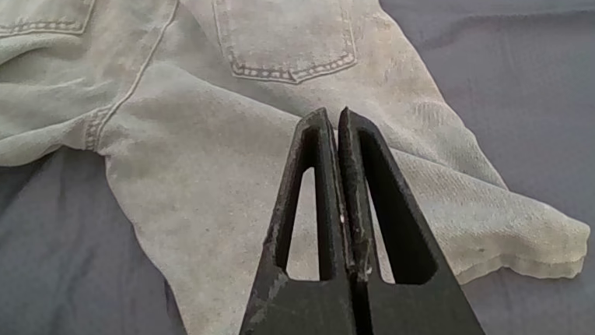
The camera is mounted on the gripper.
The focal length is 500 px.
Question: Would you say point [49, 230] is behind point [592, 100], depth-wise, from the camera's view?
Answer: no

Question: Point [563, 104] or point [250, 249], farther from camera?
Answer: point [563, 104]

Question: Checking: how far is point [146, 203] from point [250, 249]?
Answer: 9.2 cm

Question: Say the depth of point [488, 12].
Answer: 53.6 cm

